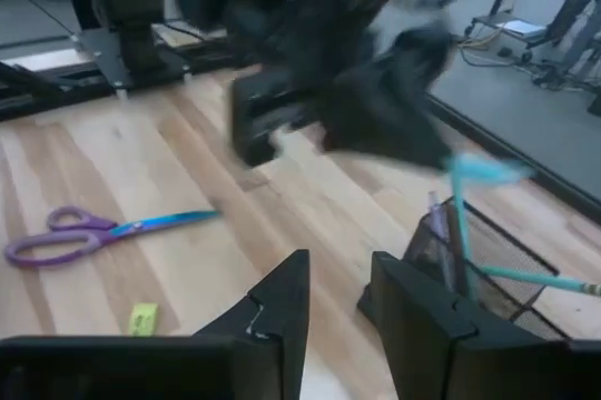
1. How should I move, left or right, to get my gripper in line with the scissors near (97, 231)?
left
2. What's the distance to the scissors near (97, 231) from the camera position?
37.4 cm
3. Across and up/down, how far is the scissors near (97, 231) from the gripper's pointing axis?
23.0 cm left, 10.5 cm down
